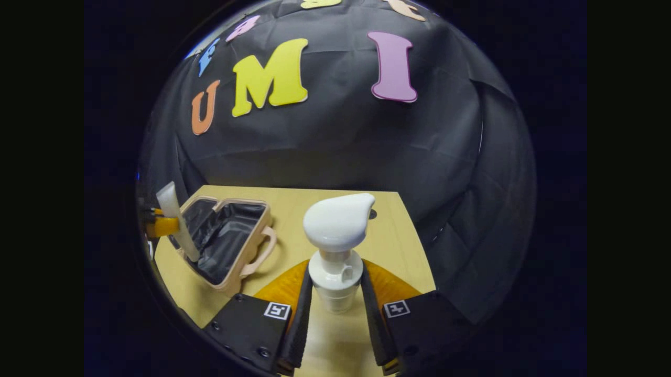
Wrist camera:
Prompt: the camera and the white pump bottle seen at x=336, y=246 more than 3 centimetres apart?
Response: yes

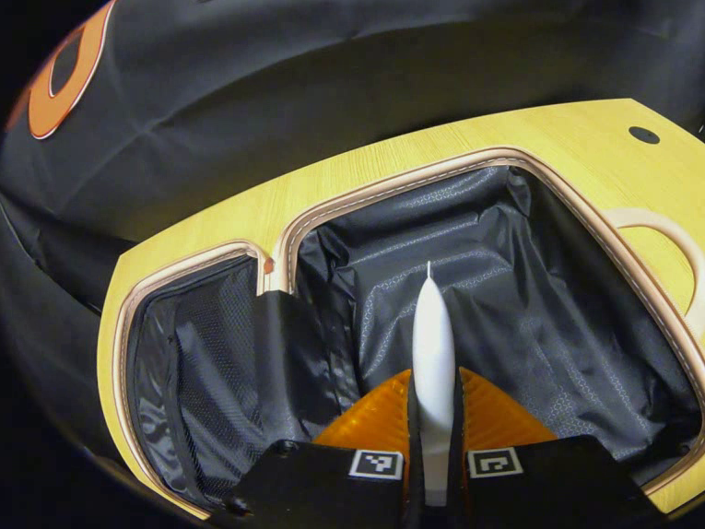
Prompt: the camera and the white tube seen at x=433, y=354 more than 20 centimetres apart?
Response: no

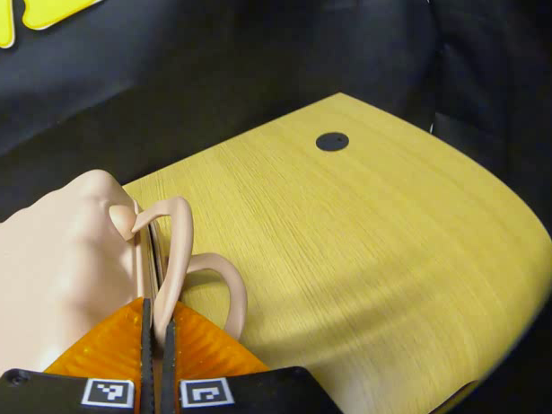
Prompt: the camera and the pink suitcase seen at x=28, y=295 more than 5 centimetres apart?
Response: yes

